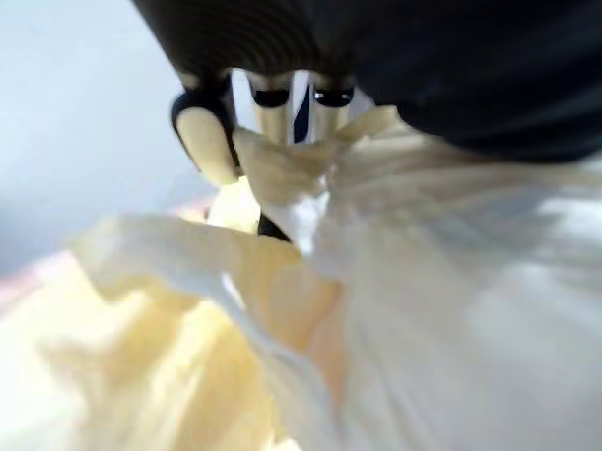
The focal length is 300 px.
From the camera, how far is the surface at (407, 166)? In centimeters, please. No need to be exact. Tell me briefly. About 10 cm from the camera.
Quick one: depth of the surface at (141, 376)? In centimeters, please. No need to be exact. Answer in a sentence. Its depth is about 15 cm.
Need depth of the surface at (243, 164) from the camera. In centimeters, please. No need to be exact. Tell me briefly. Looks like 10 cm.
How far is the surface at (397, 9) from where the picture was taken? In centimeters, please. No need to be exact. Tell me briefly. Around 4 cm.
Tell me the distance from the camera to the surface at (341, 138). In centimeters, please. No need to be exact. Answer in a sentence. It's roughly 11 cm from the lens.
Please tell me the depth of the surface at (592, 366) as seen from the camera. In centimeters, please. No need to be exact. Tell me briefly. Around 7 cm.
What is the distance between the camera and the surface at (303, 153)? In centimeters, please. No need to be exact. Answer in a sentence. It's 10 cm away.
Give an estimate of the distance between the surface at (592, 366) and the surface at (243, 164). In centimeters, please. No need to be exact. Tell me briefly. Roughly 11 cm in a straight line.
